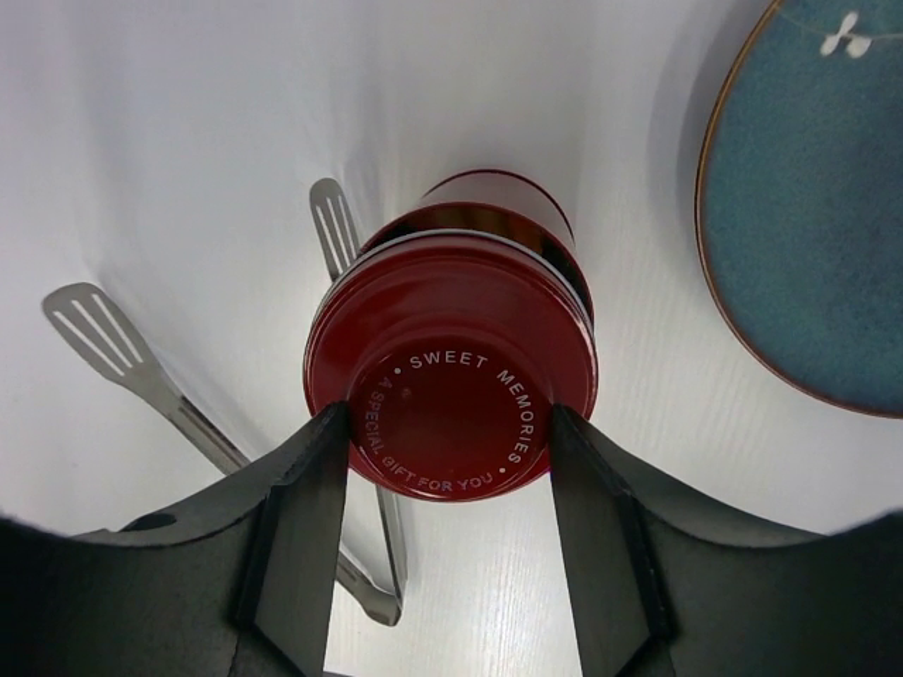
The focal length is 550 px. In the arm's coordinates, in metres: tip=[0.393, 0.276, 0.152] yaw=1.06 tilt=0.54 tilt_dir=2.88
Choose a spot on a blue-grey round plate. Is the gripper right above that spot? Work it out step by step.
Blue-grey round plate: at (800, 165)
Where the gripper would land: (450, 416)
Error right in the image ≈ 0.128 m
Error up in the image ≈ 0.060 m
Image right, in the arm's axes = (cos(yaw), sin(yaw)) = (cos(1.06), sin(1.06)) = (0.489, 0.872)
Image up, in the arm's axes = (-sin(yaw), cos(yaw)) = (-0.872, 0.489)
Move = error right × image right + error up × image up = 0.128 × (0.489, 0.872) + 0.060 × (-0.872, 0.489) = (0.010, 0.141) m
New position = tip + move = (0.393, 0.276) + (0.010, 0.141) = (0.403, 0.417) m
Length of the move = √(0.010² + 0.141²) = 0.141 m
Lined up (within 0.02 m)? 0.141 ≥ 0.02, so no
